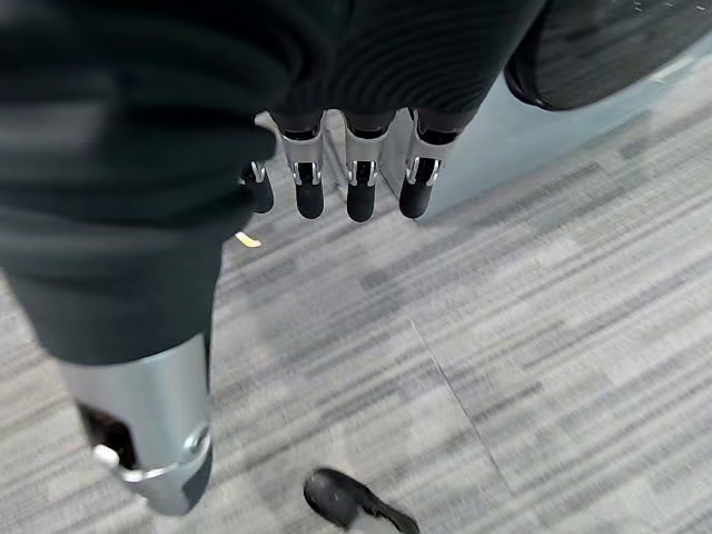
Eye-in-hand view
Tell me: pixel (x=188, y=379) or pixel (x=270, y=465), which is nearer the camera? -> The closer one is pixel (x=188, y=379).
Tell me: pixel (x=537, y=512) or pixel (x=503, y=78), which is nearer the camera? -> The closer one is pixel (x=503, y=78).
Find the distance between pixel (x=537, y=512) and pixel (x=503, y=78). Give it in meters. -> 0.608 m
Can you estimate how far pixel (x=622, y=150) is from pixel (x=315, y=421) in meters? -> Around 0.784 m.
Find the distance between pixel (x=597, y=310) and the camera. Give it in meters. -> The camera is 0.601 m from pixel (x=597, y=310).
Estimate, in the real 3D scene, the distance from pixel (x=597, y=310) to pixel (x=188, y=379). Give it in meters. -> About 0.715 m.
